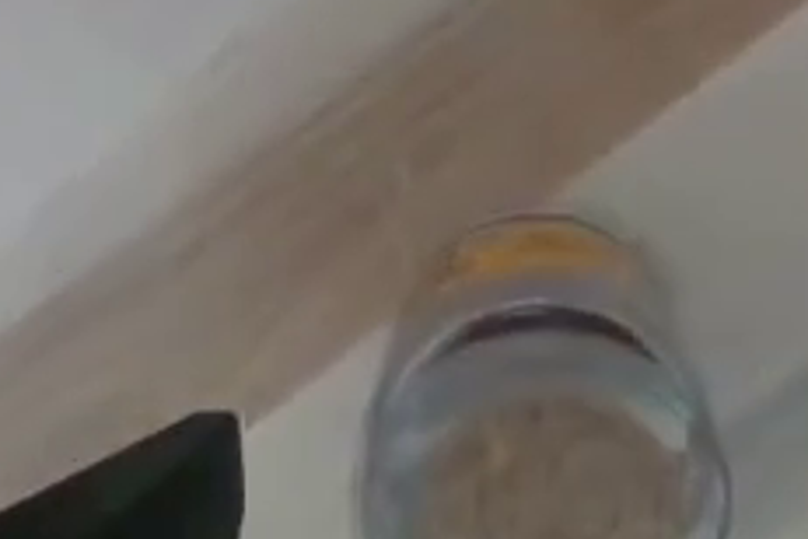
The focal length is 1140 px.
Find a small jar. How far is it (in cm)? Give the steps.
Location: (543, 474)
Edge pixels: (357, 496), (703, 392)
Apparent span = √((703 - 357)² + (496 - 392)²) = 361 px
Actual span ≈ 3.8 cm
Distance from the camera = focal length · actual span / apparent span = 1140 · 3.8 / 361 = 12.0 cm
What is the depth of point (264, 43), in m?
0.156
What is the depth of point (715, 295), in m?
0.167
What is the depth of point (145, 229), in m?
0.164
